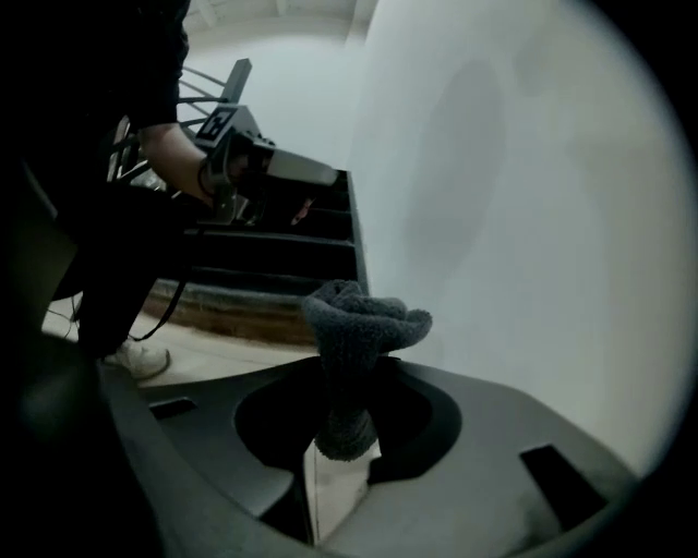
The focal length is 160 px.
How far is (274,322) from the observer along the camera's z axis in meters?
0.46

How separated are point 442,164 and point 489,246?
0.525 feet

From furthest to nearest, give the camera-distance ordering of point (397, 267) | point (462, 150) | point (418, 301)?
point (397, 267) → point (418, 301) → point (462, 150)

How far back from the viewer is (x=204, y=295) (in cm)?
41.4

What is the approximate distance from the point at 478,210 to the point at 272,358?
57.8cm

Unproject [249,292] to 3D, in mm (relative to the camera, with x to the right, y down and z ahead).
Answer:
(-301, 62, 440)

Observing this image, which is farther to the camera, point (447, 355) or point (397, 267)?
point (397, 267)

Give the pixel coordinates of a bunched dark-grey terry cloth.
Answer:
[354,326]

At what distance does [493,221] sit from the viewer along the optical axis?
0.447 ft

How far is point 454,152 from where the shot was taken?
18.2 centimetres

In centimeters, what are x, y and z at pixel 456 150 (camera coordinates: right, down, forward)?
(15.1, -17.3, 17.7)

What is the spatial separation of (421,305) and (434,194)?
0.19m

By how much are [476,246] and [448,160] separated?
144 mm

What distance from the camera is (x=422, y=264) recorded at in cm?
27.2

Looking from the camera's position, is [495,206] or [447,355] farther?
[447,355]

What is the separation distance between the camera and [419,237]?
28.5cm

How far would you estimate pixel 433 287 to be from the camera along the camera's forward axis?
23.8 cm

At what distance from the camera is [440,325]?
0.701 feet
